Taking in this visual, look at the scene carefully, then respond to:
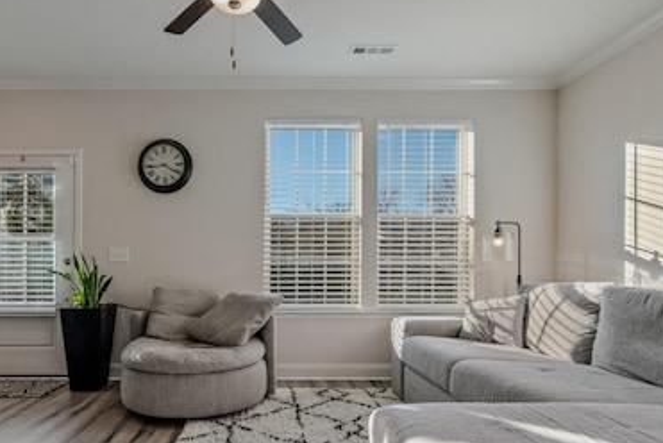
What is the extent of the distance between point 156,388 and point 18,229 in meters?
2.21

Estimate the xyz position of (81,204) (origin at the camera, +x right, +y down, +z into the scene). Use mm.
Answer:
(-2248, -155, 3622)

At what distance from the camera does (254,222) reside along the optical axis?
12.8 ft

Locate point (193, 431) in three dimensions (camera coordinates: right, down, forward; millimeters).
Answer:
(-826, 1261, 2393)

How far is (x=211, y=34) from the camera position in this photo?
3.19 m

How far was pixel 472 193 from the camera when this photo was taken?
426 cm

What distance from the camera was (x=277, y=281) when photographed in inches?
154

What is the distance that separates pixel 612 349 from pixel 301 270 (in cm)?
229

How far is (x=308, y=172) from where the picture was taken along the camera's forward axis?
4.06 metres

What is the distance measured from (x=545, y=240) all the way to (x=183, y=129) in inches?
134

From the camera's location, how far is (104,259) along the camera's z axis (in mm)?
3613

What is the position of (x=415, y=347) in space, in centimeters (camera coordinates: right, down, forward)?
(55, 88, 307)

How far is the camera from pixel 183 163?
12.5 feet

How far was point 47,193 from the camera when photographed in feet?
11.8

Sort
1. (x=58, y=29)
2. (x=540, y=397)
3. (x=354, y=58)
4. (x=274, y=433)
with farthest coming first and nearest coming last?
(x=354, y=58) → (x=58, y=29) → (x=274, y=433) → (x=540, y=397)

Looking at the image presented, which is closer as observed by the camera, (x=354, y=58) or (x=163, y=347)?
(x=163, y=347)

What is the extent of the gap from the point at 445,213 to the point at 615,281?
4.34 feet

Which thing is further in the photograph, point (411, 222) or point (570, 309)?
point (411, 222)

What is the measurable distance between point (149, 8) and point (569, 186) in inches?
143

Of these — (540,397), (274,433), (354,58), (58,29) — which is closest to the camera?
(540,397)

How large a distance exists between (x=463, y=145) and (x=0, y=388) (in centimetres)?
451

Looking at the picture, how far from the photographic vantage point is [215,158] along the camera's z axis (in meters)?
3.90

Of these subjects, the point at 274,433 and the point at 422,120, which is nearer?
the point at 274,433
